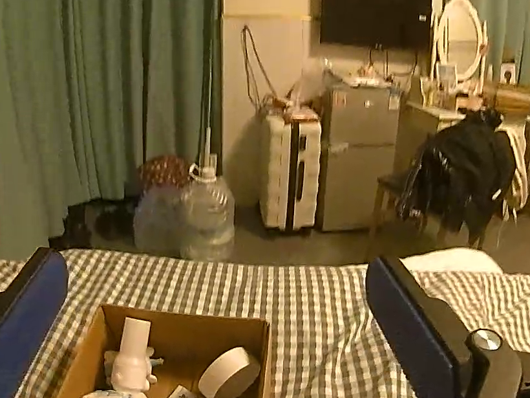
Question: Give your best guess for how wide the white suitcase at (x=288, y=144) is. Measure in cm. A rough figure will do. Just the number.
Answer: 28

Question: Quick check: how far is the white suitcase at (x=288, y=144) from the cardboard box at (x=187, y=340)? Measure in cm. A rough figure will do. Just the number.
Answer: 150

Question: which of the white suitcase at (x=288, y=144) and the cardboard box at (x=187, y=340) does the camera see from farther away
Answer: white suitcase

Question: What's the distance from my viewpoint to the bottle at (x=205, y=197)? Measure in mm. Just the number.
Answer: 1750

